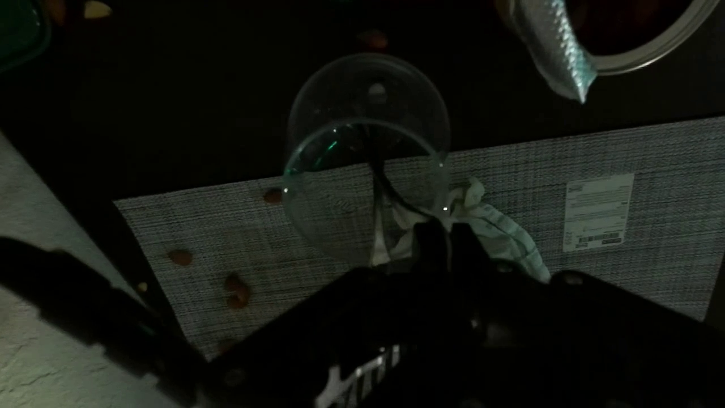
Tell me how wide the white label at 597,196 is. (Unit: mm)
45

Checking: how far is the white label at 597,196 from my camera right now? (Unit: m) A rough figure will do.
0.29

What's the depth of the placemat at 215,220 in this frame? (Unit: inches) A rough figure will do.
12

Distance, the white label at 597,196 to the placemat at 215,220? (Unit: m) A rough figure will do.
0.28

